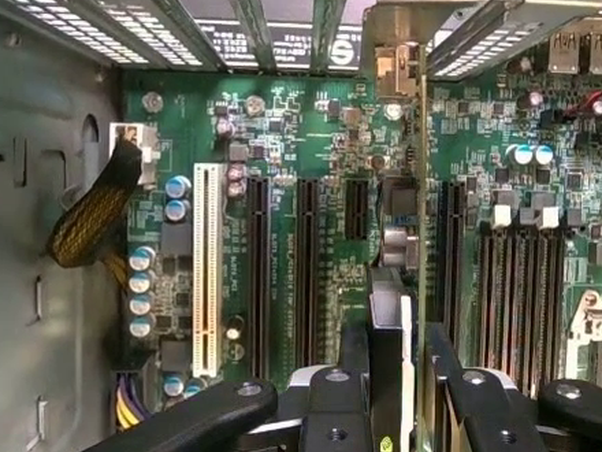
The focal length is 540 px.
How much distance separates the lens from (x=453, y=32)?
0.485ft

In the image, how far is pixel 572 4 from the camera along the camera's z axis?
0.383 ft

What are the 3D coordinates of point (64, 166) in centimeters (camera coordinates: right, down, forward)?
(-8.1, -2.1, 19.3)

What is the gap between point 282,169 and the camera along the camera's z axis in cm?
22.8

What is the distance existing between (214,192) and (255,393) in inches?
4.87

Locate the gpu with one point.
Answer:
[419,195]

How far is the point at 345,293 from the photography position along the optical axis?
0.23 metres

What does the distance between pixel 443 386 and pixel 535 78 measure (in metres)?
0.16

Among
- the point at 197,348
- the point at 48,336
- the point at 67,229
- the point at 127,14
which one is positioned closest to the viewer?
the point at 127,14

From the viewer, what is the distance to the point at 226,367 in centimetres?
23.7

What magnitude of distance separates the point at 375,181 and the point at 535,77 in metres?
0.08

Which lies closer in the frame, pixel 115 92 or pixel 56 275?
pixel 56 275

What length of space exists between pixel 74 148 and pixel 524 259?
186 mm

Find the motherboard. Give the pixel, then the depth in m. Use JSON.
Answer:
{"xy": [572, 152], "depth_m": 0.227}

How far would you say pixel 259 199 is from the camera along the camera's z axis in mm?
225

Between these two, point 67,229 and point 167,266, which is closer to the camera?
point 67,229

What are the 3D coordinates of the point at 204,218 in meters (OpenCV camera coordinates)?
(-0.038, -0.003, 0.220)

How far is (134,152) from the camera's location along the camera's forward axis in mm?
180

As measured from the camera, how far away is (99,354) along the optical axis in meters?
0.23
